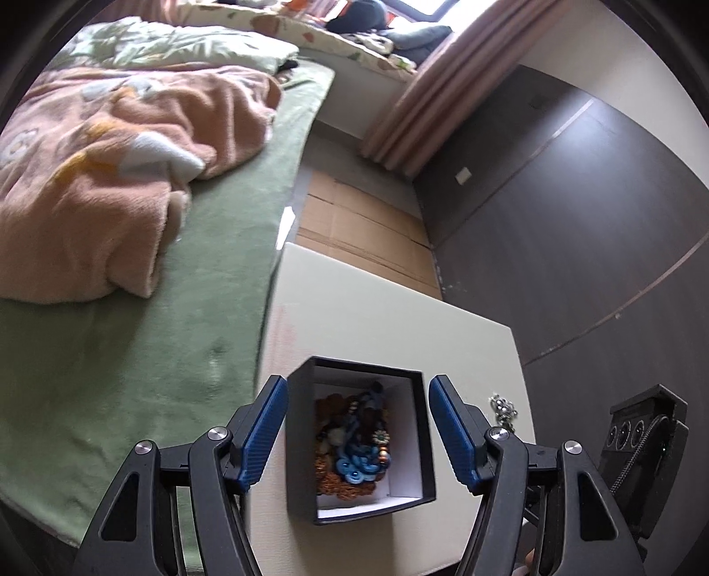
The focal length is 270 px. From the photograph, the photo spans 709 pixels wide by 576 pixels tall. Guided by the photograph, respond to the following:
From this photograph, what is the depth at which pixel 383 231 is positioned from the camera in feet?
4.07

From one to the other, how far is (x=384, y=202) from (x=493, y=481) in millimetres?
1466

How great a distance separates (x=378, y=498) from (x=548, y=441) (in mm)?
686

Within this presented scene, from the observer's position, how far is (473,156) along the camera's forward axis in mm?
1200

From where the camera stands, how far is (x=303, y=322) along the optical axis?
26.1cm

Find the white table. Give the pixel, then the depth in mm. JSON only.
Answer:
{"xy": [354, 310], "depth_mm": 302}

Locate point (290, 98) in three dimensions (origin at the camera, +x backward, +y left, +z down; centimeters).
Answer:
(-55.3, 17.5, -55.8)

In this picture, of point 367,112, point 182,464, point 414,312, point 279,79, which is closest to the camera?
point 182,464

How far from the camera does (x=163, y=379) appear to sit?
16.6cm

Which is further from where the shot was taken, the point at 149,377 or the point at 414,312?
the point at 414,312

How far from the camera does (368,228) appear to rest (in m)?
1.18

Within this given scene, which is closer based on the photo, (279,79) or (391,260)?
(279,79)

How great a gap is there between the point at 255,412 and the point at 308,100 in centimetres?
81.9

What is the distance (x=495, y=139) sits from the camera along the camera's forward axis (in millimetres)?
1068

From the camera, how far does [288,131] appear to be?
1.471 ft

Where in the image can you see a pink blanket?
(102, 177)

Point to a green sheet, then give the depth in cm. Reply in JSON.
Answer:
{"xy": [155, 354], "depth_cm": 17.0}

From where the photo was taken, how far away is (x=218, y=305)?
0.22 m

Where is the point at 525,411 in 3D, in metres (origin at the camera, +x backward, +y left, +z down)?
(-0.378, -0.288, 0.177)

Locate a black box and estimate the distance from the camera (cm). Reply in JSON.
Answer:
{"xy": [301, 443], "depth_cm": 16.6}

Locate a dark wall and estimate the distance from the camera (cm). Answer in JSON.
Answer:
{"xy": [576, 221], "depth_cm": 65.5}

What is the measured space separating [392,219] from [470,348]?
42.64 inches
